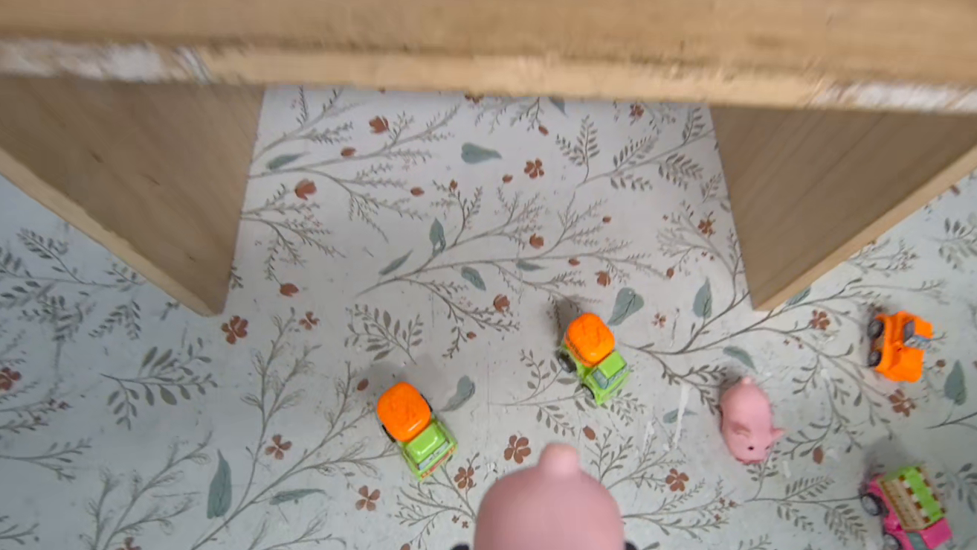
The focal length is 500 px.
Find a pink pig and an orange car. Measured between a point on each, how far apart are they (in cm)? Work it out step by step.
Pink pig: pixel (746, 412), depth ≈ 32.0 cm
Orange car: pixel (900, 332), depth ≈ 35.6 cm
Gap in the image plane ≈ 13.2 cm
Depth gap = 35.6 − 32.0 = 3.6 cm
Total distance = √(gap in the image plane² + depth gap²) = √(13.2² + 3.6²) = 13.7 cm
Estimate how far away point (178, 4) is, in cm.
14.8
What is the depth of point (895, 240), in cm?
41.3
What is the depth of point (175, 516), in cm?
28.5
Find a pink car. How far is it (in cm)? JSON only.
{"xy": [900, 496], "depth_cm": 30.6}
